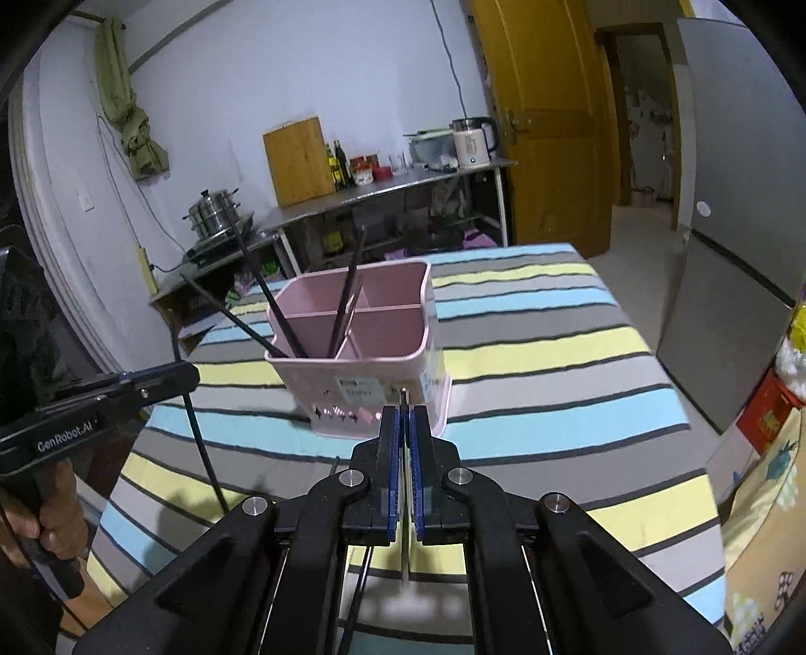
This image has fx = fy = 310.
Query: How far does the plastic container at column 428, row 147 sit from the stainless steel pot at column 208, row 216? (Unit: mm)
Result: 1098 millimetres
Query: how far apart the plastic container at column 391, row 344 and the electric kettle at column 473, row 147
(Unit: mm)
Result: roughly 1241 millimetres
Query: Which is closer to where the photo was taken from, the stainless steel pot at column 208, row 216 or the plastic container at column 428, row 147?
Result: The stainless steel pot is closer.
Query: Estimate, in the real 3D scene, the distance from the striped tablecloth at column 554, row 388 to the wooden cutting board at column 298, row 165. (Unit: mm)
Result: Close to 1572 millimetres.
